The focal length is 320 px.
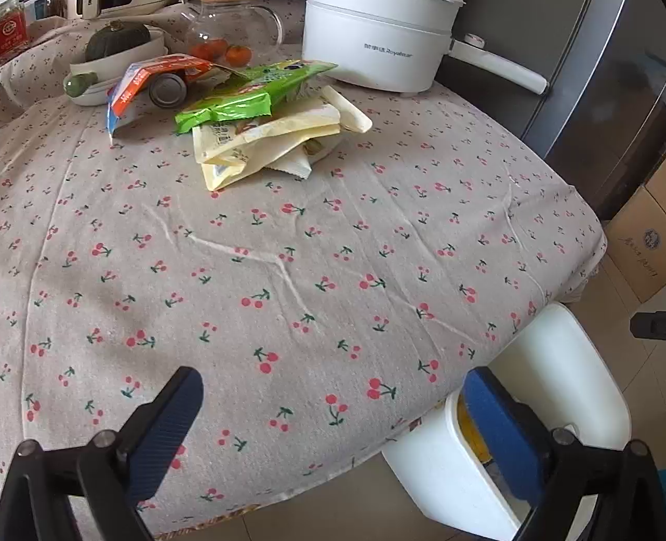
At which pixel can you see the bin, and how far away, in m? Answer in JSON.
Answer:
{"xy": [554, 386], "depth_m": 0.327}

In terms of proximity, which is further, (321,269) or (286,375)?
(321,269)

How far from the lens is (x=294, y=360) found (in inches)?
6.80

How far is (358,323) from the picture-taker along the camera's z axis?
19.6 centimetres

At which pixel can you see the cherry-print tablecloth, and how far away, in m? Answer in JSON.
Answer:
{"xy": [268, 266], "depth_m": 0.209}

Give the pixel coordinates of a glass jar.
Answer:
(222, 32)

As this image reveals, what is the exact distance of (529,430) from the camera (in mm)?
67

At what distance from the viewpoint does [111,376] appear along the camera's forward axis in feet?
0.461

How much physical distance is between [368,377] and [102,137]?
37.1 cm

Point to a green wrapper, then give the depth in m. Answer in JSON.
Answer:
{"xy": [253, 95], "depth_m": 0.233}

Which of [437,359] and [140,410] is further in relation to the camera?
[437,359]

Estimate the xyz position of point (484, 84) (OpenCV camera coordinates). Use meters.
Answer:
(0.340, -0.424, 0.575)

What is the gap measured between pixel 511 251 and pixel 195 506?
1.013 feet

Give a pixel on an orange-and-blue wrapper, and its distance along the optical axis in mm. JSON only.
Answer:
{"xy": [135, 82], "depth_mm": 243}

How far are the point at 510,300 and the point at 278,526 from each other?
415 mm

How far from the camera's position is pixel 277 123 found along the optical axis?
238mm

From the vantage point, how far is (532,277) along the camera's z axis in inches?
9.58

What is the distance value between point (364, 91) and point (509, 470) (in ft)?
1.506

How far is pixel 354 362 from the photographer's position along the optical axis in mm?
178

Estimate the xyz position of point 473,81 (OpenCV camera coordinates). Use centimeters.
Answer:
(32.6, -44.7, 60.2)

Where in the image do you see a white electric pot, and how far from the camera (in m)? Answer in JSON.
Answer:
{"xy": [377, 48], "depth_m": 0.338}

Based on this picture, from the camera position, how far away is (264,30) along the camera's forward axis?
386 millimetres

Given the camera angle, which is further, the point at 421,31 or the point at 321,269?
the point at 421,31
